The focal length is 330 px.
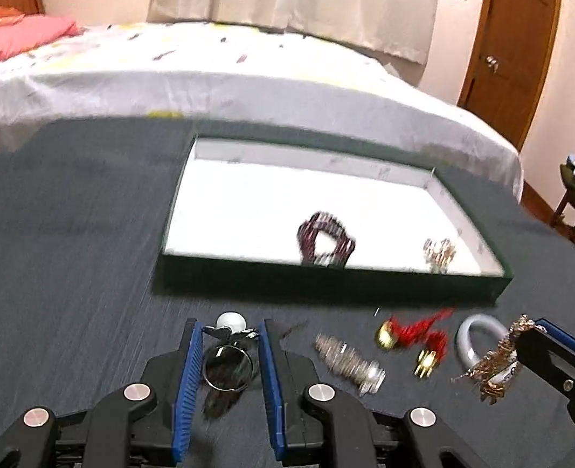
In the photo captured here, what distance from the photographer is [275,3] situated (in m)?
1.512

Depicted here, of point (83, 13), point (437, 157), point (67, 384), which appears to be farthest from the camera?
point (83, 13)

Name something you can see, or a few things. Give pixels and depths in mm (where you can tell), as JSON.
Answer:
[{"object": "pearl", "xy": [228, 358]}, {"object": "silver brooch", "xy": [350, 364], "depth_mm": 205}, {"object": "white floor", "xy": [253, 223], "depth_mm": 308}, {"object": "red-corded charm", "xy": [420, 334], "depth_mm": 234}, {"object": "bed", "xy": [177, 78], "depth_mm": 540}, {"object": "dark bead bracelet", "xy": [325, 237]}]

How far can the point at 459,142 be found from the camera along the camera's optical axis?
63.2 centimetres

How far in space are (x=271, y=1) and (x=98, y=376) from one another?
1.913 m

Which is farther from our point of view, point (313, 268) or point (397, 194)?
point (397, 194)

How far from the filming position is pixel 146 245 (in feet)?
0.844

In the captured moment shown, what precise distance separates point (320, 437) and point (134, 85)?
638mm

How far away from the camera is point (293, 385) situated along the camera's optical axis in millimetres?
84

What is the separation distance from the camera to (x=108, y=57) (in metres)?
0.625

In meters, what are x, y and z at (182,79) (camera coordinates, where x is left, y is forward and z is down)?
(0.182, 0.541, -0.287)

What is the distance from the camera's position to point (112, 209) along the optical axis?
0.930ft

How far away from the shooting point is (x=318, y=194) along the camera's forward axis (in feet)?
1.220

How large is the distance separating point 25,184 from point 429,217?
482 mm

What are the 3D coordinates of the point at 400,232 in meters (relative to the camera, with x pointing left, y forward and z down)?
(-0.123, 0.348, -0.003)

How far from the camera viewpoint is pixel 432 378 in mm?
213

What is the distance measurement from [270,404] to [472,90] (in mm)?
2499

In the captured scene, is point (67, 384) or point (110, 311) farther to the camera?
point (110, 311)
